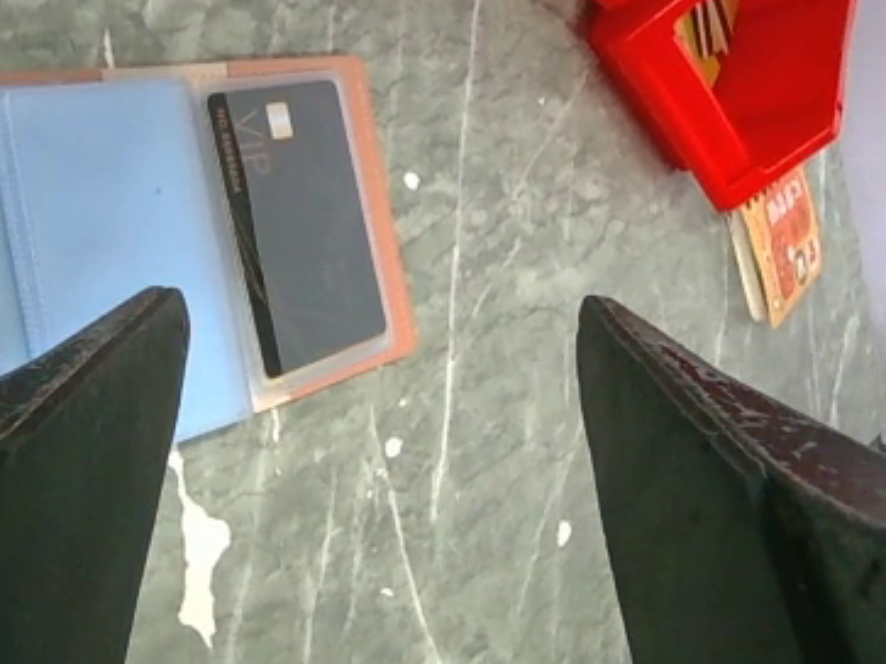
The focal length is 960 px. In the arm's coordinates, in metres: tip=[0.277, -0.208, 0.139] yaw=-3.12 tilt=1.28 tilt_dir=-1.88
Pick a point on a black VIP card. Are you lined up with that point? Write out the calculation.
Black VIP card: at (284, 152)
Where the gripper would land if lowered straight down: (20, 365)
Gap right in the picture: about 0.071 m
Gap up in the picture: about 0.069 m
Picture right, in the arm's axes = (cos(yaw), sin(yaw)) = (cos(-3.12), sin(-3.12)) = (-1.000, -0.022)
Picture up, in the arm's axes = (-sin(yaw), cos(yaw)) = (0.022, -1.000)
Move = gap right * picture right + gap up * picture up = 0.071 * (-1.000, -0.022) + 0.069 * (0.022, -1.000) = (-0.069, -0.071) m
Goal = tip + move = (0.277, -0.208) + (-0.069, -0.071) = (0.208, -0.279) m
Distance to move = sqrt((-0.069)^2 + (-0.071)^2) = 0.099 m
Lined up (within 0.02 m)? 0.099 >= 0.02, so no
